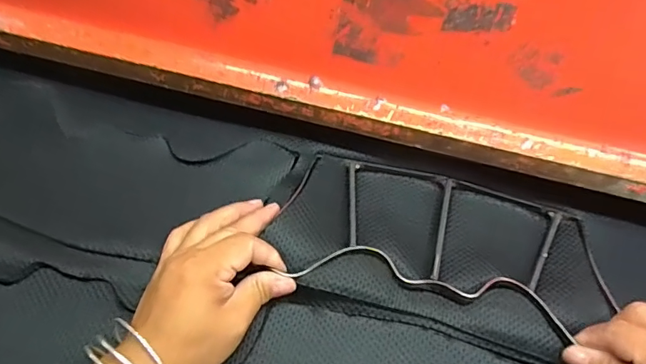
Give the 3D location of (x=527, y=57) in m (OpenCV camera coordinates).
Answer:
(0.141, -0.085, 0.342)

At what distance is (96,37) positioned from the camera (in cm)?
43.2

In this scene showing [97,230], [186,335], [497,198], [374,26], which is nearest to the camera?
[186,335]

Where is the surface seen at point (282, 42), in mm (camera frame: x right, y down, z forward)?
(-32, -110, 392)

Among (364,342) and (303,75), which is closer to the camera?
(364,342)

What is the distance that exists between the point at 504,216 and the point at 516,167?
0.156 feet

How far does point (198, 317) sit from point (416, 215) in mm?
198

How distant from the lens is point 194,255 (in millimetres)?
331

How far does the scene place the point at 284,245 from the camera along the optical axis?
38.4cm

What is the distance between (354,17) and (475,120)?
12.8 cm

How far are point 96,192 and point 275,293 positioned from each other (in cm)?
17.6

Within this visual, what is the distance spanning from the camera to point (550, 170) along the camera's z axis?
0.39 m

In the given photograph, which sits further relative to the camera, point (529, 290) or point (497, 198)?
point (497, 198)

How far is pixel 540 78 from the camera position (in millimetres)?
357

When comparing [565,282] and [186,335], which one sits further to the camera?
[565,282]

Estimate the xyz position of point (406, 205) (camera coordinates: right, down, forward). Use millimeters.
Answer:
(71, 20, 425)

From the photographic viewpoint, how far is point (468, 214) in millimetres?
423

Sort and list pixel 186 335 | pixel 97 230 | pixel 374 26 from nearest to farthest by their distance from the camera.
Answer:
pixel 186 335 → pixel 374 26 → pixel 97 230

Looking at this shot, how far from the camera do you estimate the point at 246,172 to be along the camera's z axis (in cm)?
42.8

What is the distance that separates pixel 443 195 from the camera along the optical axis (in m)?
0.43

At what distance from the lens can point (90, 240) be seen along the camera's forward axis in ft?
1.27

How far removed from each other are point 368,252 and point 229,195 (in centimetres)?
12.6

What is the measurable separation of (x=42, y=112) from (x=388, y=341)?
1.191 feet
